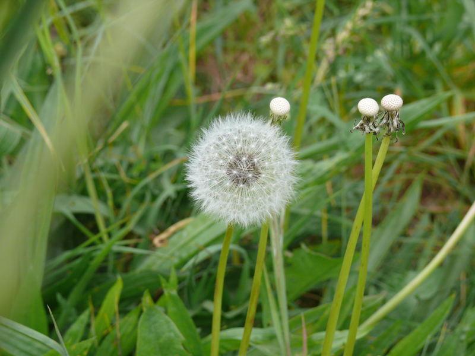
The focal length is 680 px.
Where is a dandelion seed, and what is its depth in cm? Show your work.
Location: (242, 171)
Opposite edges: (227, 222), (259, 117)
Span in the image = sqrt((259 - 227)**2 + (222 - 117)**2) = 110 px
True span ~ 4.1 cm
Distance = focal length * true span / span in the image = 680 * 4.1 / 110 = 25.3 cm
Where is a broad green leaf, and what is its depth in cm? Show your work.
Location: (185, 244)
Opposite edges: (139, 269), (221, 222)
Span in the image = sqrt((221 - 139)**2 + (269 - 222)**2) = 95 px
True span ~ 4.8 cm
Distance = focal length * true span / span in the image = 680 * 4.8 / 95 = 34.4 cm
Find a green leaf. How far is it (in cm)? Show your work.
Location: (393, 225)
Opposite edges: (367, 269), (421, 177)
Span in the image = sqrt((421 - 367)**2 + (269 - 177)**2) = 107 px
True span ~ 6.0 cm
Distance = focal length * true span / span in the image = 680 * 6.0 / 107 = 38.1 cm
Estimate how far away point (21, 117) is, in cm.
38.4
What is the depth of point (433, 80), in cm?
46.8
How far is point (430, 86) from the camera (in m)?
0.48
